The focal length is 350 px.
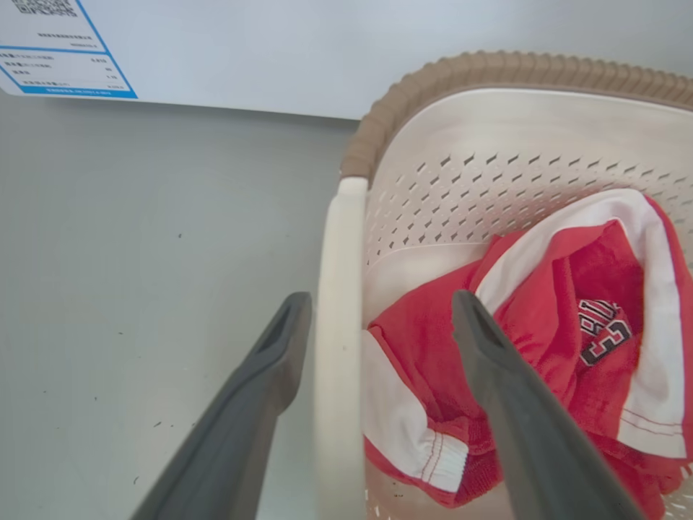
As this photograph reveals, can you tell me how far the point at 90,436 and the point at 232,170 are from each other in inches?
7.49

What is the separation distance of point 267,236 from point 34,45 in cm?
15.8

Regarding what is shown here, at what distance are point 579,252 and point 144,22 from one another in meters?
0.272

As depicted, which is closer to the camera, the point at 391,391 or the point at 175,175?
the point at 391,391

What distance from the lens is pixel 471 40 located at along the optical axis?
0.193 meters

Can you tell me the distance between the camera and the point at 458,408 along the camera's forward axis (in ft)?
0.657

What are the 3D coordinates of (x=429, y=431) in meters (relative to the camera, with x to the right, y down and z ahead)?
(0.042, 0.087, 0.173)

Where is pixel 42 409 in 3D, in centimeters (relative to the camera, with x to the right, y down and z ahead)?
(-18.0, 8.9, 21.9)

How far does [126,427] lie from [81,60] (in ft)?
0.700

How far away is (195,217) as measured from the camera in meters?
0.256

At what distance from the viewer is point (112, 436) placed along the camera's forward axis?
0.718ft

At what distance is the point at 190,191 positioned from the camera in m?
0.260

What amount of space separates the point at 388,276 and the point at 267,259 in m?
0.086

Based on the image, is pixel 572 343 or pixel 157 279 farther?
pixel 157 279

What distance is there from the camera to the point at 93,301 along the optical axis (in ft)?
0.775

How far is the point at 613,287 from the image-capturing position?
0.201 meters

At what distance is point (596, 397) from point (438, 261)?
0.125 metres

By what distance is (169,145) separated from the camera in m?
0.265

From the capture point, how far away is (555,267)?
0.619ft

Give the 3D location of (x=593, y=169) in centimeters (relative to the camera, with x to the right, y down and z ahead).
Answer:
(14.0, -5.2, 18.7)
